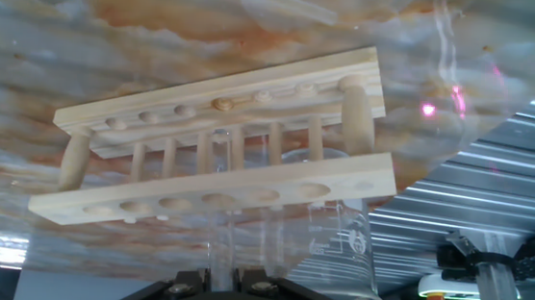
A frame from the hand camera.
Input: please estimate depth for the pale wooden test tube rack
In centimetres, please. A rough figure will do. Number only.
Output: 28
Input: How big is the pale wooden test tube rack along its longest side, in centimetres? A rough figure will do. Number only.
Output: 22
